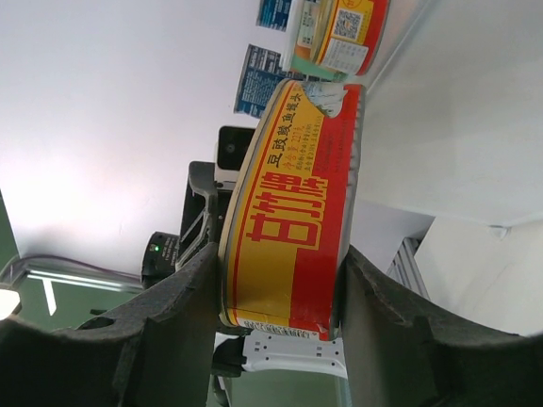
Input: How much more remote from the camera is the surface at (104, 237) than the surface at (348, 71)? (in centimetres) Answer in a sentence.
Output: The front-to-back separation from the surface at (348, 71) back to the surface at (104, 237) is 62.1 cm.
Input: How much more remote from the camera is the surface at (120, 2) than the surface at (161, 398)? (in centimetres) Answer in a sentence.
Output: The front-to-back separation from the surface at (161, 398) back to the surface at (120, 2) is 53.7 cm.
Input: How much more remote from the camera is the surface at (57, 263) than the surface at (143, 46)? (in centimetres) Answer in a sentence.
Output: The front-to-back separation from the surface at (143, 46) back to the surface at (57, 263) is 30.6 cm.
